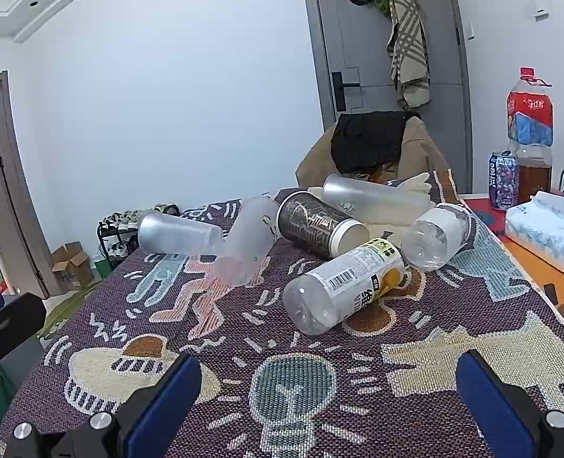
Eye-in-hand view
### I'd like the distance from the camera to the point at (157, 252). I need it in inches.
23.6 inches

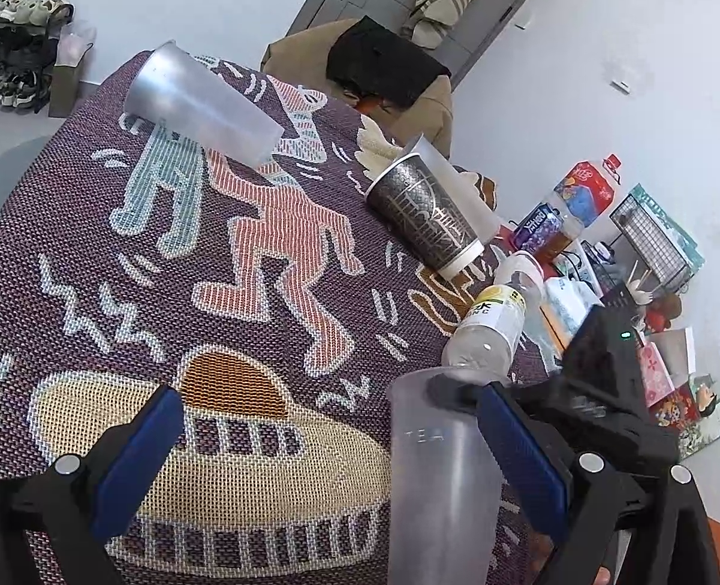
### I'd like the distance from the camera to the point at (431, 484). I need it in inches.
7.3 inches

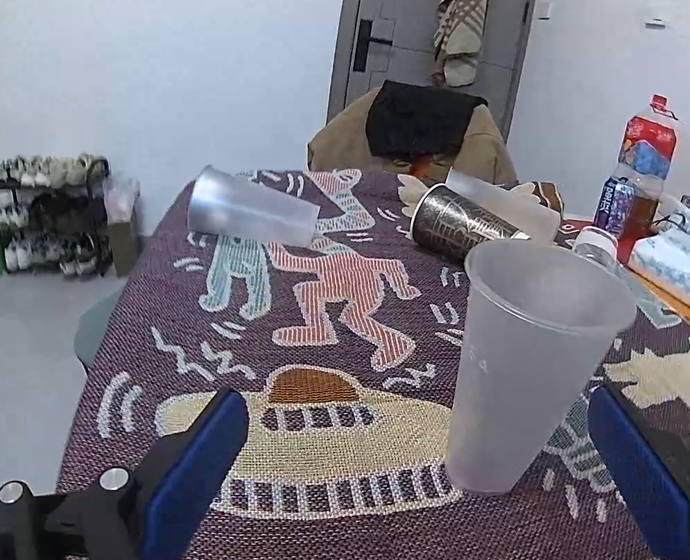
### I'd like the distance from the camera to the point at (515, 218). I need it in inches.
24.2 inches

